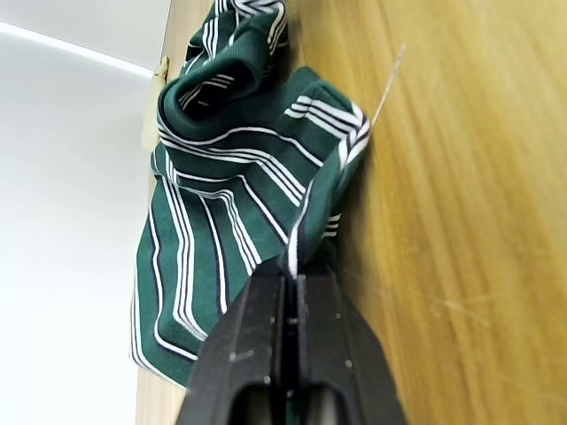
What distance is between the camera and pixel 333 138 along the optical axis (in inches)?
4.27

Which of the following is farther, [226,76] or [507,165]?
[226,76]

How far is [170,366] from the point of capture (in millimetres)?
135

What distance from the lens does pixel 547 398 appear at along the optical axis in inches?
2.43

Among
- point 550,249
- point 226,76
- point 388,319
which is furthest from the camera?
point 226,76

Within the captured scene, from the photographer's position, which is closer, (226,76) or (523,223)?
(523,223)

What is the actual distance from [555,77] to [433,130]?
30mm

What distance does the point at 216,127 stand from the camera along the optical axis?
142mm

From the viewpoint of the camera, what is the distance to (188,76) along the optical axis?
0.429ft

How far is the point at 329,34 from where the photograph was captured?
138 millimetres

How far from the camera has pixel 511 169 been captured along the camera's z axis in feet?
0.236

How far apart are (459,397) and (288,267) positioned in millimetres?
61

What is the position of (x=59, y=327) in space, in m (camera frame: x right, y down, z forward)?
(-0.460, 0.198, 0.544)

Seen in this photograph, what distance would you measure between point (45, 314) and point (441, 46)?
73.9 cm

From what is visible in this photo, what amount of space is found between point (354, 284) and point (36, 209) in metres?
0.777

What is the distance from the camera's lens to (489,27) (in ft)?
0.256

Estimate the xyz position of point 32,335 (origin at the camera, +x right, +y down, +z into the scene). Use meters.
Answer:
(-0.493, 0.205, 0.515)

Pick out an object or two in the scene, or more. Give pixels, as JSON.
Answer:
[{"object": "striped hem", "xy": [306, 238]}]
